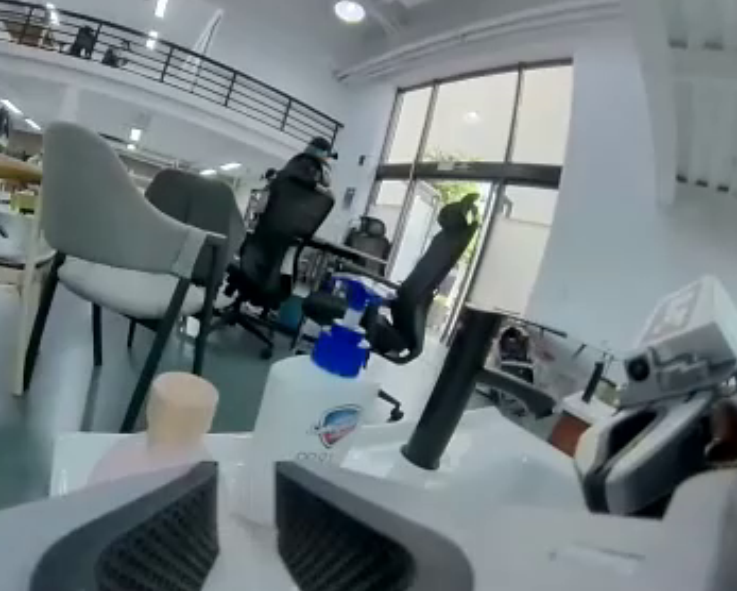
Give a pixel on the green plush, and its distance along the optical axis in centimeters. I can't find the green plush in this picture.
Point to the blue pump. (317,398)
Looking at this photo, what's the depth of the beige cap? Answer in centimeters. Roughly 11 centimetres
